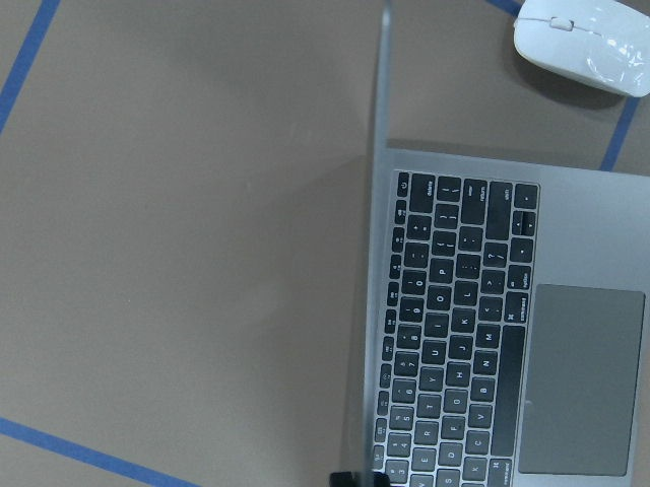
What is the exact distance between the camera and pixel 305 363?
1.088 feet

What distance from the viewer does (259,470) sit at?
0.330m

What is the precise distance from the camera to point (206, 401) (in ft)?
1.062

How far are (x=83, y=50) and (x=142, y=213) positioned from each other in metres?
0.112

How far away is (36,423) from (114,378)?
57 mm

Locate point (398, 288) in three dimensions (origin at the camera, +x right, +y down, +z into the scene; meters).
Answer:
(0.050, 0.029, 0.320)

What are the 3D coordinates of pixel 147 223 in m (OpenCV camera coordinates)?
(-0.118, -0.015, 0.314)

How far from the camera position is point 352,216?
13.08 inches

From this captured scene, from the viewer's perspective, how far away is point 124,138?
310mm

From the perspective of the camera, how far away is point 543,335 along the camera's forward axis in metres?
0.330

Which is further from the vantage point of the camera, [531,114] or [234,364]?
[531,114]

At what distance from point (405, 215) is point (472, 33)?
143 millimetres

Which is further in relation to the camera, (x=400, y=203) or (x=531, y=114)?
(x=531, y=114)

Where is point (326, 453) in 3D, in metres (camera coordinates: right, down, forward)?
(0.001, 0.148, 0.335)

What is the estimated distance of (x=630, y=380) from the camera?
343mm

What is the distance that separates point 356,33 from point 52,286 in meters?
0.267

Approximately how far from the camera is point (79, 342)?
12.26 inches

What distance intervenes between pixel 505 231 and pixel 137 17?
285mm

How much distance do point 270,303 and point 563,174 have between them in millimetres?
224

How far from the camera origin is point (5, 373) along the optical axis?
30.6cm
